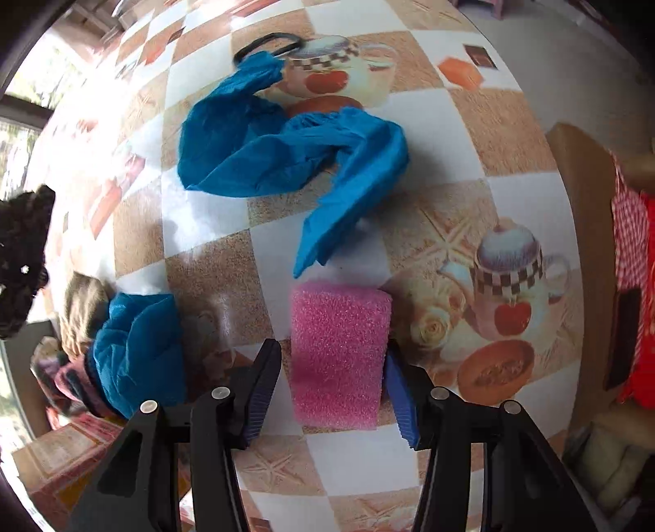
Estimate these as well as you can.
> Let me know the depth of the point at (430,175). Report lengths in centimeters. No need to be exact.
Approx. 11 centimeters.
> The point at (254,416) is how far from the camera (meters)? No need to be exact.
Approx. 0.07 meters.
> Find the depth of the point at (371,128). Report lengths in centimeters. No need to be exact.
Approx. 8 centimeters.
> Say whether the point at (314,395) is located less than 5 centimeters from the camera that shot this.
No.
